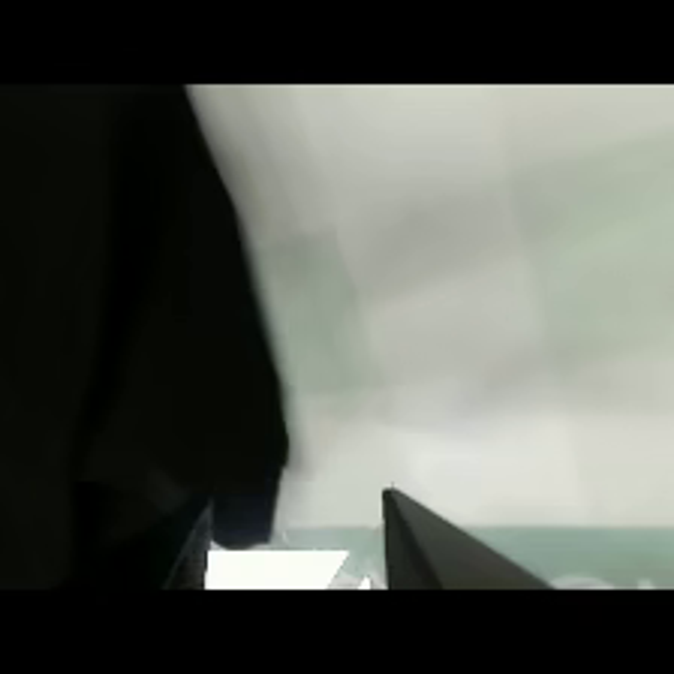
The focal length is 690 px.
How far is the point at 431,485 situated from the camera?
7.65 inches

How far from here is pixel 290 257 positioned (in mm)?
184

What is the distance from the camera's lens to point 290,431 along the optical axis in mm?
210

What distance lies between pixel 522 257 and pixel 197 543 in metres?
0.10

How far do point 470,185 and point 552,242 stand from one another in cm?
2.2

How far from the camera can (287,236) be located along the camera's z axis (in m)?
0.18

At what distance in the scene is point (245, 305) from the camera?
0.20 metres

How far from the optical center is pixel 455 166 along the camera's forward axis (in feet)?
0.51

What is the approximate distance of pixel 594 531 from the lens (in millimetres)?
177

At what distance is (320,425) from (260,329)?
0.03 metres

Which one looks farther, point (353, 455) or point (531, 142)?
point (353, 455)

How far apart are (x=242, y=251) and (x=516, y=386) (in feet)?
0.26

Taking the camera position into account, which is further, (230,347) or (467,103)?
(230,347)

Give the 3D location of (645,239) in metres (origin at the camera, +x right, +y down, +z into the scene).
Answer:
(0.073, -0.028, 0.143)

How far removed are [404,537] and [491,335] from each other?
0.05 metres

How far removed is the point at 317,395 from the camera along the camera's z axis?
199 millimetres

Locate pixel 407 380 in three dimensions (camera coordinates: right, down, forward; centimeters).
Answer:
(3.1, 0.2, 18.3)

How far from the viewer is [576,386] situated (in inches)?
6.42

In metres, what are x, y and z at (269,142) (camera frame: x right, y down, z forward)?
(-0.006, -0.058, 0.172)

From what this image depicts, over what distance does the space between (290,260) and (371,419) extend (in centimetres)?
5.0
